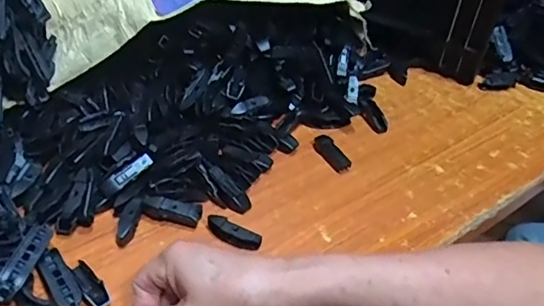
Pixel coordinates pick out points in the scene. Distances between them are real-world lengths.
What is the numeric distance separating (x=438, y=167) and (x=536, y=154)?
0.115 metres

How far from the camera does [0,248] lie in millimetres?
422

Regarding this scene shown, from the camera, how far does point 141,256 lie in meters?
0.452

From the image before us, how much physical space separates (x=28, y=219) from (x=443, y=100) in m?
0.476

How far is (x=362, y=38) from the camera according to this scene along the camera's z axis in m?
0.649

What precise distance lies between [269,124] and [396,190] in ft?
0.505

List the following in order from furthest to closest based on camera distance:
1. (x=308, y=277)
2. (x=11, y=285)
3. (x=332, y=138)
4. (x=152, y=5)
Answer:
(x=332, y=138) > (x=152, y=5) > (x=11, y=285) > (x=308, y=277)

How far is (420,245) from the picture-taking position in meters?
0.477

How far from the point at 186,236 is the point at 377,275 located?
0.204m

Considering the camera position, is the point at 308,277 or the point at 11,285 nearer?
the point at 308,277

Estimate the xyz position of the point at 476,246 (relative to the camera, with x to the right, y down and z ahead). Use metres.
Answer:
(0.138, 0.063, 0.352)

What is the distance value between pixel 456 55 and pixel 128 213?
434 millimetres

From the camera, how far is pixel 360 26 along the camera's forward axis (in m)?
0.635

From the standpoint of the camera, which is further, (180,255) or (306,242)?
(306,242)

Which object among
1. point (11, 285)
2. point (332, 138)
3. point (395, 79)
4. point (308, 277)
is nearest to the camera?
point (308, 277)

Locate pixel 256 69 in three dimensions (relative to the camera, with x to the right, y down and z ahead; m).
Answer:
(-0.017, -0.092, 0.580)

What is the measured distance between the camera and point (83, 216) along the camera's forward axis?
457mm

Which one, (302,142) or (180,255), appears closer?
(180,255)

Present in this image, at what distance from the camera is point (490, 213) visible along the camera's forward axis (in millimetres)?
510

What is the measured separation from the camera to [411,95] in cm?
64.1

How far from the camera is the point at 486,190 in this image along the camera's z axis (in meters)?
0.531

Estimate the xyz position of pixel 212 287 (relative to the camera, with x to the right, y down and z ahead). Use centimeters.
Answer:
(-3.9, 8.8, 34.2)

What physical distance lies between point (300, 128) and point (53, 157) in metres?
0.260
